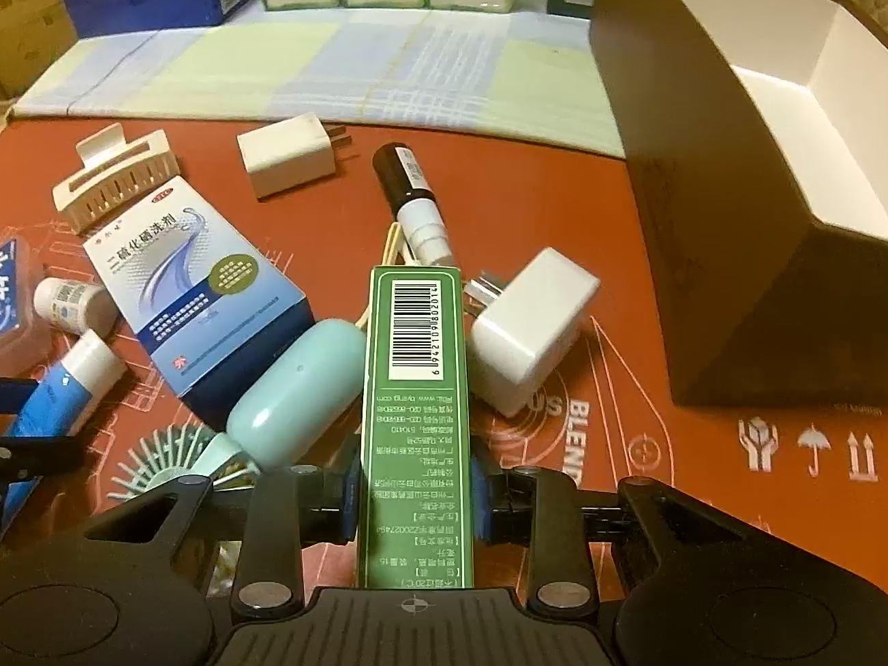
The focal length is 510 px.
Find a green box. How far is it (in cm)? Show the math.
Pixel: (416, 495)
Opposite edges: (362, 427), (468, 427)
Apparent size = 468 - 362 = 106 px
Physical size ≈ 2.6 cm
Depth = focal length × physical size / apparent size = 510 × 2.6 / 106 = 12.5 cm
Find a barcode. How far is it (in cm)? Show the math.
Pixel: (416, 298)
Opposite edges: (390, 329), (441, 329)
Apparent size = 441 - 390 = 51 px
Physical size ≈ 1.4 cm
Depth = focal length × physical size / apparent size = 510 × 1.4 / 51 = 14.0 cm
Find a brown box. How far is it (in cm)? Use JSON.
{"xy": [791, 148], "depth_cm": 30.0}
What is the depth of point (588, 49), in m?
0.368
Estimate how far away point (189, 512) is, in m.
0.077
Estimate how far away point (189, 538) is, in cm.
7.1
